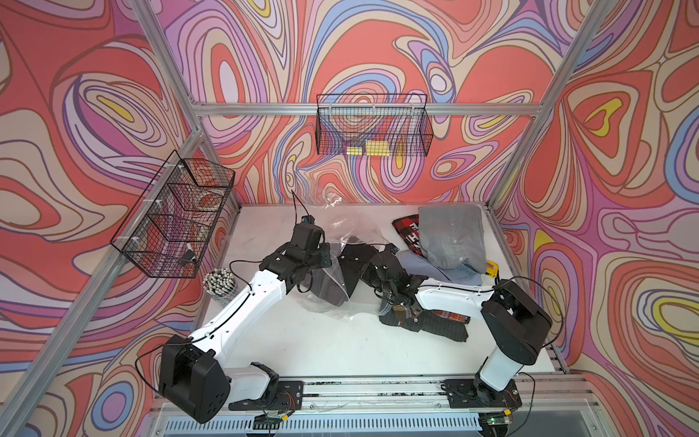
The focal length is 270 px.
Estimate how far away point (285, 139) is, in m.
1.03
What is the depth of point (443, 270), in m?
0.93
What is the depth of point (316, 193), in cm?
122.1
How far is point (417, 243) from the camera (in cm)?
103.8
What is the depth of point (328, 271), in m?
0.80
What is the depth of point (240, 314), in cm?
46.3
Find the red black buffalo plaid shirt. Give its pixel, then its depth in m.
(408, 228), 1.088 m
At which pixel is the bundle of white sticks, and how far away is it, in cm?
(221, 281), 76.9 cm
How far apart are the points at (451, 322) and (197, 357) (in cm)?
71.4
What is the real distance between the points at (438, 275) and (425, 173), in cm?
47.6
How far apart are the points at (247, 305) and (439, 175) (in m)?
0.96
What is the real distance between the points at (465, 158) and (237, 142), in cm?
91.3
